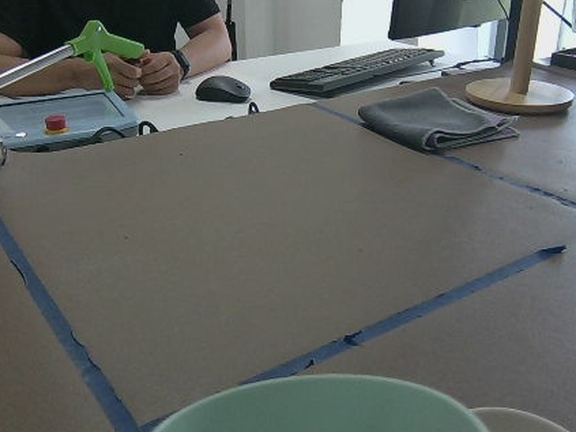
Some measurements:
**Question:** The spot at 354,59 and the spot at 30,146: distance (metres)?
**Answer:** 0.788

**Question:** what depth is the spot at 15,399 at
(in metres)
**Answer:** 0.308

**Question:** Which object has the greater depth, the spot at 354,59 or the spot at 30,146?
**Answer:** spot at 354,59

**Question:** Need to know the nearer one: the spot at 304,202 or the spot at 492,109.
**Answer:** spot at 304,202

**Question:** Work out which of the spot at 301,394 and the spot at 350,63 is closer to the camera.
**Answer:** spot at 301,394

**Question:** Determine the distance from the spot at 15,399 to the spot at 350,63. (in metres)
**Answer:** 1.181

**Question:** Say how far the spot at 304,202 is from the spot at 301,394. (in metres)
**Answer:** 0.352

